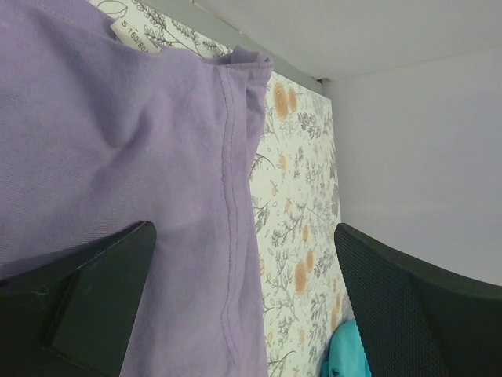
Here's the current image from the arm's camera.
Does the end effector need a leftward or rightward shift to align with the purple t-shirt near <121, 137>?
Left.
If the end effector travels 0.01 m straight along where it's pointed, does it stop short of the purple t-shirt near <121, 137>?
Yes.
